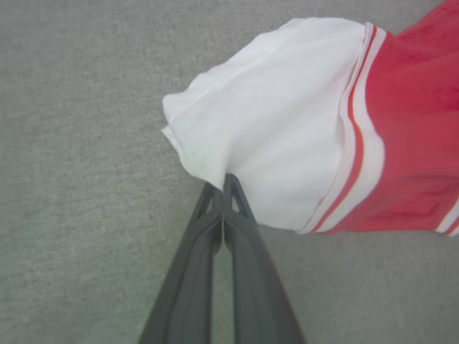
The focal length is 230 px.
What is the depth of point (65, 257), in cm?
11.5
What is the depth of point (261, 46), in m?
0.144
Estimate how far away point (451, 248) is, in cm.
14.0
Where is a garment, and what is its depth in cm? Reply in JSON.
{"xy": [428, 138], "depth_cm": 12.6}
